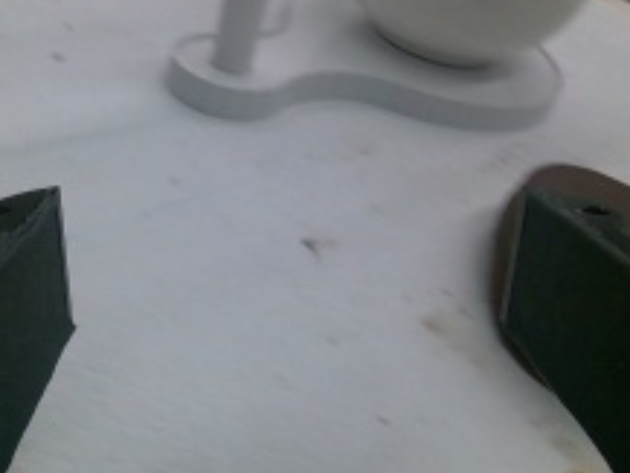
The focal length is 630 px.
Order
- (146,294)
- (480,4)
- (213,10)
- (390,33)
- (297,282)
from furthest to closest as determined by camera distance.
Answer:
1. (213,10)
2. (390,33)
3. (480,4)
4. (297,282)
5. (146,294)

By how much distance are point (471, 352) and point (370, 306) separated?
0.117 ft

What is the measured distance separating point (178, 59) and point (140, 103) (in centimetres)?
2.7

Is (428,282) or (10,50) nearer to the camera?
(428,282)

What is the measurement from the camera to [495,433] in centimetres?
19.2

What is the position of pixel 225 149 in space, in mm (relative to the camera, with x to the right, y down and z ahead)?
(-39, -37, 262)

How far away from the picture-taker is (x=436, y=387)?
19.8cm

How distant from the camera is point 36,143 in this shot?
0.228 metres

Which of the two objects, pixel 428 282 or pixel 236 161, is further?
pixel 236 161

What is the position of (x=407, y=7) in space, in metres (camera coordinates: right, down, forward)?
(0.045, -0.116, 0.322)

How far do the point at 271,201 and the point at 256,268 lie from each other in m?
0.039

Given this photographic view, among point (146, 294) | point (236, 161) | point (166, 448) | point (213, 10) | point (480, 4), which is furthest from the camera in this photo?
point (213, 10)

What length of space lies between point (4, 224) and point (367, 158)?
22.0cm

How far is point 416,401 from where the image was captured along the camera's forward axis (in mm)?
192

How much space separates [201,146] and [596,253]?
0.634ft

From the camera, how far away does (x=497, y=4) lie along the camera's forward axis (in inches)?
12.10

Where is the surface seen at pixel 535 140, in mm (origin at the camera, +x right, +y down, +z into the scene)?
(115, -51, 351)

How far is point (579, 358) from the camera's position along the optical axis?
93 millimetres

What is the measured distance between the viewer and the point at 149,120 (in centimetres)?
26.2

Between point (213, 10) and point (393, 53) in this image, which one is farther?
point (213, 10)

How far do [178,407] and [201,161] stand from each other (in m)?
0.115

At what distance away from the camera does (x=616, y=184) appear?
276 millimetres

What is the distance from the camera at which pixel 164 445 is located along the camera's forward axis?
15.5 cm
